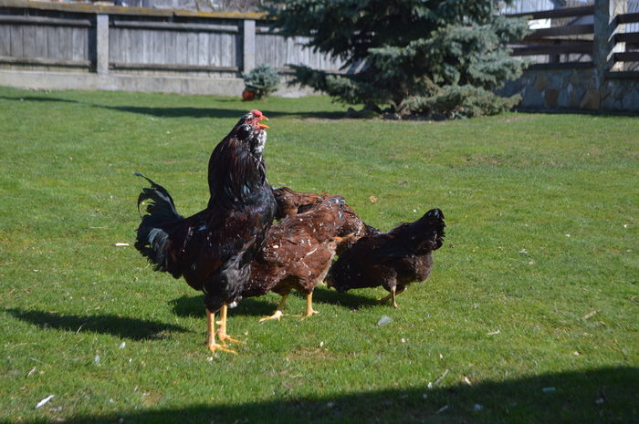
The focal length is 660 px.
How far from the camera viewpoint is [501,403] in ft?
15.3

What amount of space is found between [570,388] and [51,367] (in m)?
3.99

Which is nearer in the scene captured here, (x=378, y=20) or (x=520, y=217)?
(x=520, y=217)

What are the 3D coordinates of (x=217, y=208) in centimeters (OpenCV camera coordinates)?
(-92, -3, 599)

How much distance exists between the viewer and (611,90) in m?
19.3

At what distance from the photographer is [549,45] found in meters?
22.8

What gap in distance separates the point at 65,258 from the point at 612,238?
290 inches

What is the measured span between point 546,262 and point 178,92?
24963mm

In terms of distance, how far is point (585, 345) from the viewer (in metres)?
5.82

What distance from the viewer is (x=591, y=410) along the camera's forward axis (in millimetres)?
4473

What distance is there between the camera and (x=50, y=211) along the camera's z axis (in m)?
10.3

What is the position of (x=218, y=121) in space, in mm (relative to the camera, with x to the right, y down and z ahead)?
(-2866, -2568, 18812)

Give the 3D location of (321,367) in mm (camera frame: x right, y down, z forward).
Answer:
(19, 1276, 5414)

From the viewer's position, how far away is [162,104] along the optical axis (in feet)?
79.0

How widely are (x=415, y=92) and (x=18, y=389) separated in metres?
15.9

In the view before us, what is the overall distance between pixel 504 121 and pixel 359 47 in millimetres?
4955

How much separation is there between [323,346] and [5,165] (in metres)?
9.46

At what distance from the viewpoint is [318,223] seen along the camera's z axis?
24.0 ft

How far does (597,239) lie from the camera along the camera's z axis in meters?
9.23

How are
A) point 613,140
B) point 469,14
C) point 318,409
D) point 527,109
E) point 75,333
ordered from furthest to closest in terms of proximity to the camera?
point 527,109
point 469,14
point 613,140
point 75,333
point 318,409

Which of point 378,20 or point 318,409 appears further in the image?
point 378,20

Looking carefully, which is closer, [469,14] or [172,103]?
[469,14]

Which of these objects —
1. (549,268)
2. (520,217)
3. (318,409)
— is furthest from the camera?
(520,217)
